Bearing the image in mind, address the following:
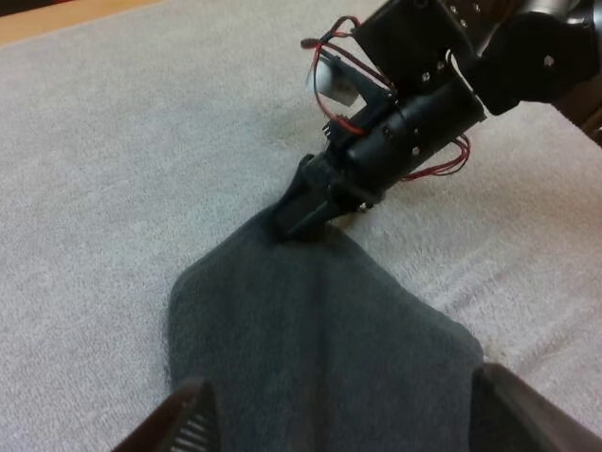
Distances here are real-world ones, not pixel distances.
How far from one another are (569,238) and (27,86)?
51.0cm

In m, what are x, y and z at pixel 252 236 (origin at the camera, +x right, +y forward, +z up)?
(-0.039, 0.471, -0.009)

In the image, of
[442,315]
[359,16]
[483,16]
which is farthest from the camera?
[359,16]

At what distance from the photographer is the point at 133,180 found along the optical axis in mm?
487

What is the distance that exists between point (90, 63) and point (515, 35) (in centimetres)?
38.3

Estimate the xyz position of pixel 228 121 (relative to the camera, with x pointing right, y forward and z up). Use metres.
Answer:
(-0.068, 0.545, 0.098)

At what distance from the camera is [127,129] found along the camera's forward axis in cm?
51.6

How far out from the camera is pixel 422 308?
468 millimetres

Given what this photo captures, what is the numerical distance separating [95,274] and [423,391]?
0.850 ft

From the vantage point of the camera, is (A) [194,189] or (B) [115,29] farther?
(B) [115,29]

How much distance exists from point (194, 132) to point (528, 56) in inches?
11.60

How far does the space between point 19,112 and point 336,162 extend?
0.924 ft

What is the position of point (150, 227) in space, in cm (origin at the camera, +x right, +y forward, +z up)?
(-12.0, 46.5, -0.2)

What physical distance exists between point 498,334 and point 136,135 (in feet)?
1.149

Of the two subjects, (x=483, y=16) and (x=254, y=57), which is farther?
(x=254, y=57)

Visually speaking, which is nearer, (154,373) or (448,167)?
(154,373)

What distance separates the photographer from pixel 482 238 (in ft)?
1.715

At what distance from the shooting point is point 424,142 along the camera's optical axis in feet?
1.330

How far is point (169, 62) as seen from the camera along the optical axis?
57.3cm

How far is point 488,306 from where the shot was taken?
0.483 metres

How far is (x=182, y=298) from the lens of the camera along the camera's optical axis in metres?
0.434

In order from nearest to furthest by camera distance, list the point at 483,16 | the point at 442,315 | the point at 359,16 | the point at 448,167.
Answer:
the point at 483,16 < the point at 442,315 < the point at 448,167 < the point at 359,16

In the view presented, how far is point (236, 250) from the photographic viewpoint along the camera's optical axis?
46.3cm
